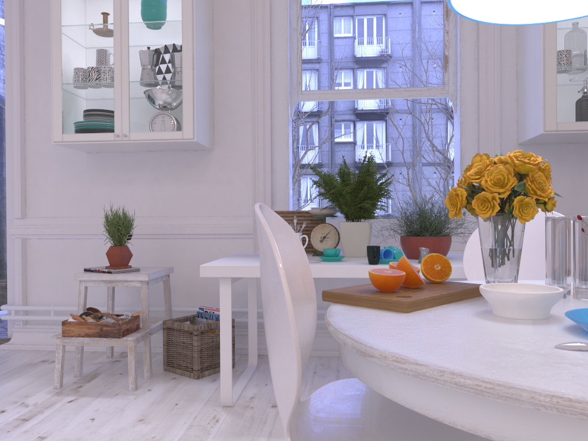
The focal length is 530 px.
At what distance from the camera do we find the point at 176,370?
276 centimetres

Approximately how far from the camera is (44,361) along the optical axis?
3.02 m

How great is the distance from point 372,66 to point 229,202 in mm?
1226

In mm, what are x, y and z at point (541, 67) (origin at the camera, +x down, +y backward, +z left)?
(-777, -2683, -1255)

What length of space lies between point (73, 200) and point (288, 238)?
8.64 ft

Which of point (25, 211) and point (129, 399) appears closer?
point (129, 399)

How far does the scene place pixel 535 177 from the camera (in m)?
1.17

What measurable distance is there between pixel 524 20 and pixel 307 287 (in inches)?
44.7

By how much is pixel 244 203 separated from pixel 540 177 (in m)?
2.22

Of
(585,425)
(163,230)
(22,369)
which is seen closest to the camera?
(585,425)

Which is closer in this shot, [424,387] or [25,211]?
[424,387]

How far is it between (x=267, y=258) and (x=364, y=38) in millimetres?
2792

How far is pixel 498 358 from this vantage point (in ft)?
2.28

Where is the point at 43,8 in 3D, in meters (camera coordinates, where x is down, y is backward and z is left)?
(-1.34, -3.34, 1.59)

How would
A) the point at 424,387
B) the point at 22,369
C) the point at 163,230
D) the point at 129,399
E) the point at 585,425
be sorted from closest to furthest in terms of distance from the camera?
the point at 585,425 < the point at 424,387 < the point at 129,399 < the point at 22,369 < the point at 163,230

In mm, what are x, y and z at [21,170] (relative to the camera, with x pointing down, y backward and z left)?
(-313, -3322, 1719)

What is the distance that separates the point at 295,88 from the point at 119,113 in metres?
1.09

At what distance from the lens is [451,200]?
125 centimetres

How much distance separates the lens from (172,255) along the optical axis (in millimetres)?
3266

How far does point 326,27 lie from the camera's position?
10.9 ft

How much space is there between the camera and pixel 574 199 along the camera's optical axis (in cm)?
303

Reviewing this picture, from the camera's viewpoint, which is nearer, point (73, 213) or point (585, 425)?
point (585, 425)

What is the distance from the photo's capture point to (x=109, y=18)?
289cm
